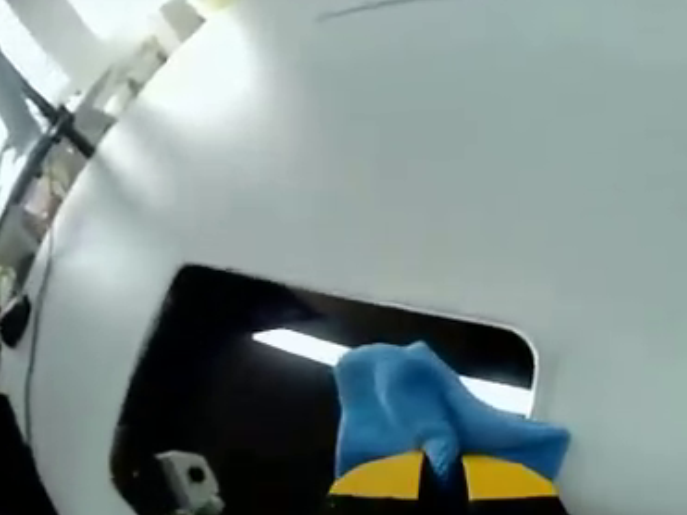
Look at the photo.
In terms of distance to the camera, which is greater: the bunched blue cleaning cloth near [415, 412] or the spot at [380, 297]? the spot at [380, 297]
